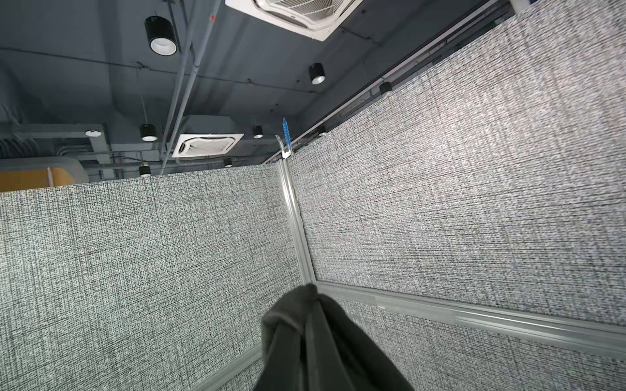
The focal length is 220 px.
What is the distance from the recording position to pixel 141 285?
0.552 m

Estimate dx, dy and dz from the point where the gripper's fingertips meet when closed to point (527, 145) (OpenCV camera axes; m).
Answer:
(0.370, -0.116, 0.268)

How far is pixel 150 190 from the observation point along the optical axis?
60.5 cm

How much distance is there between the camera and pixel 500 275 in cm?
41.7

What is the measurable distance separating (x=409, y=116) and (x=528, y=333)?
1.441 feet

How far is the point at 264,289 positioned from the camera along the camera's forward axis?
74.3 centimetres

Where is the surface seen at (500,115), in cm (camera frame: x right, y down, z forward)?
(34.2, -11.7, 38.0)

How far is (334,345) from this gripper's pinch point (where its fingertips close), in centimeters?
2.9

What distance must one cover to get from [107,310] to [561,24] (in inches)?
38.49

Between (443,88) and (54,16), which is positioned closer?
(443,88)

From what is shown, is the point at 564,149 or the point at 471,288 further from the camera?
the point at 471,288

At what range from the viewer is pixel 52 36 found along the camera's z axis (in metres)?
2.116

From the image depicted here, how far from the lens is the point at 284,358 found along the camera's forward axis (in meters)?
0.063

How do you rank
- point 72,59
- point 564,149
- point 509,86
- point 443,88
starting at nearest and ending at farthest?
point 564,149, point 509,86, point 443,88, point 72,59

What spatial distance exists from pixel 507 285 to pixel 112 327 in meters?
0.842

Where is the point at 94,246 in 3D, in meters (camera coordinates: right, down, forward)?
(-0.494, 0.129, 0.516)

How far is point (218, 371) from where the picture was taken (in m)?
0.614

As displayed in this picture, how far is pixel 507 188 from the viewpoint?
38.9 centimetres

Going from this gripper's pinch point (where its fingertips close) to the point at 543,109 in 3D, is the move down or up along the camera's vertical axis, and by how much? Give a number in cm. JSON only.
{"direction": "up", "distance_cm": 16.4}

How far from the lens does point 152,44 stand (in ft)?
4.849

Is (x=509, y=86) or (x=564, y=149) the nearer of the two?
(x=564, y=149)

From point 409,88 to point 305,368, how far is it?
545mm

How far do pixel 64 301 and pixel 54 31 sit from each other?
296.3 centimetres

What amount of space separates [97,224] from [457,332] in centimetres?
87.5

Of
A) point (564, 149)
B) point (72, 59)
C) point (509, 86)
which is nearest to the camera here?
point (564, 149)

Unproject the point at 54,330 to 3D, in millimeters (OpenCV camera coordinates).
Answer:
(-517, 279, 454)

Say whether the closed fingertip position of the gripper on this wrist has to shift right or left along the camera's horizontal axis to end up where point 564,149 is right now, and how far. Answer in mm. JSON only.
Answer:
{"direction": "right", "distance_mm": 397}
